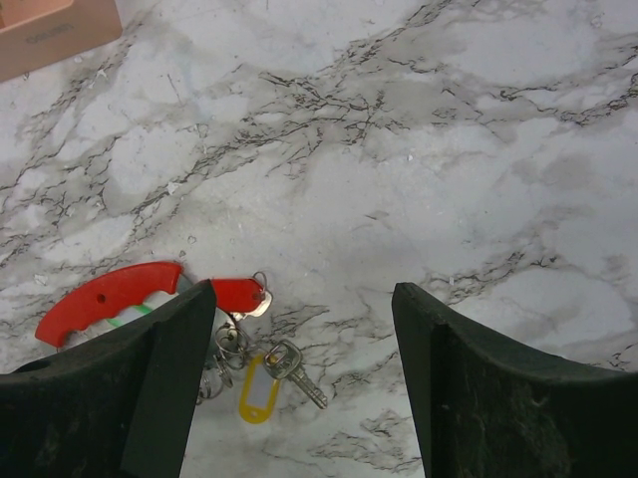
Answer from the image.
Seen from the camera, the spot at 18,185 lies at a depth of 0.28 m.
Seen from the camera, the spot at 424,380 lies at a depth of 0.11 m.
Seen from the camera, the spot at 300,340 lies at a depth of 0.26 m.
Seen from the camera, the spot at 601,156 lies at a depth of 0.22 m.
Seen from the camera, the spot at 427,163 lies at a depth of 0.24 m.
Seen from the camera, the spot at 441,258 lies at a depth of 0.24 m.
